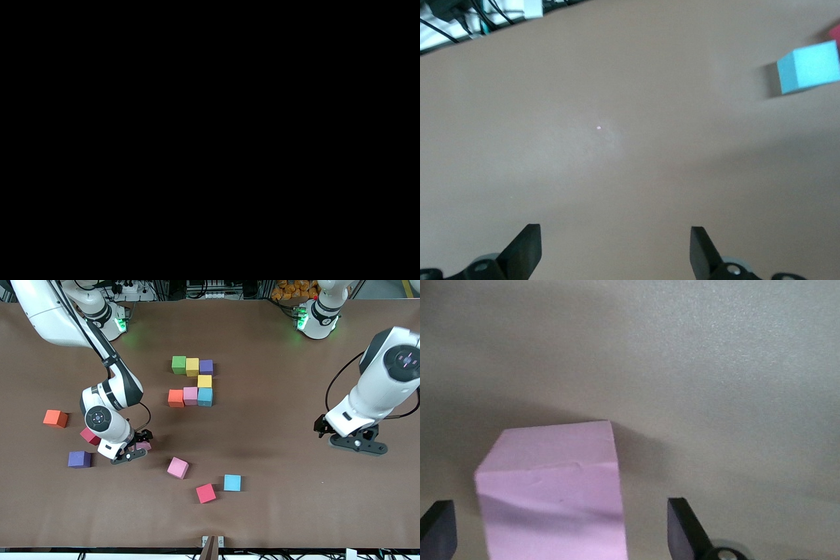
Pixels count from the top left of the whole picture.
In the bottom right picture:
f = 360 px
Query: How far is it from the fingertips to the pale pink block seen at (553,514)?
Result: 0.8 centimeters
